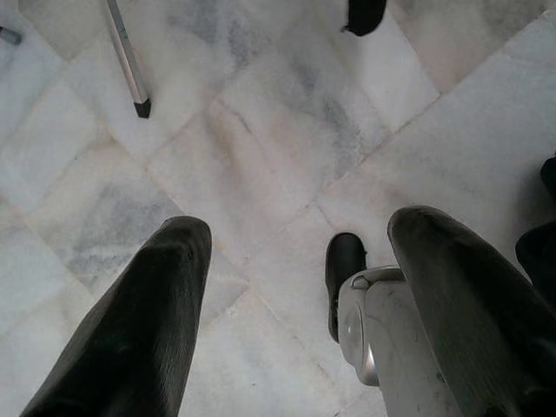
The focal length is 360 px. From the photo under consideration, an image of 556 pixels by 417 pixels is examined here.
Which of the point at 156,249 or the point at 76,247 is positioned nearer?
the point at 156,249

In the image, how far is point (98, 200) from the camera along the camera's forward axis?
0.672 m

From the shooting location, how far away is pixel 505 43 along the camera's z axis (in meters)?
0.616

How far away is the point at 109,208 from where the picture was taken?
0.670 m

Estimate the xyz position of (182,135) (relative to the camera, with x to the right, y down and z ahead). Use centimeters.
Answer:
(-18.8, -13.6, 66.0)

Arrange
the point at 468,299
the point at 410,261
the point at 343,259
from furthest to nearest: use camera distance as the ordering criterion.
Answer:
the point at 343,259
the point at 410,261
the point at 468,299

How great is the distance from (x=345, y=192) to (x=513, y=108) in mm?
324

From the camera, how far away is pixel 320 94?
640 mm

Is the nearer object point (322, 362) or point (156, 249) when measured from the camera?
point (156, 249)

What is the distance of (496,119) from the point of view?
61.2 centimetres

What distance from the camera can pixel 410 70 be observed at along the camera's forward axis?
24.70 inches

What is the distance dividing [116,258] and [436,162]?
61.1 centimetres

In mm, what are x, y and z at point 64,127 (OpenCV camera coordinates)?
(-423, -159, 681)

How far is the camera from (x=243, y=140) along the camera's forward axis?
650 mm

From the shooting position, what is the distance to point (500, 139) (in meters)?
0.611

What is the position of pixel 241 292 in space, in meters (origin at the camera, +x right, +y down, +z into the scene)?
(-0.074, 0.152, 0.644)

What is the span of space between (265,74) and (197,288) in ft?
2.050

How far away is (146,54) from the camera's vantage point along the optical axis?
2.195 feet

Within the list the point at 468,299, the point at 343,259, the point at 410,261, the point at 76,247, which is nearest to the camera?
the point at 468,299

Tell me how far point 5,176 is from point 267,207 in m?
0.525

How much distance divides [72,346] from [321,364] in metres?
0.630

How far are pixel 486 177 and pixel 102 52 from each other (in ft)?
2.445
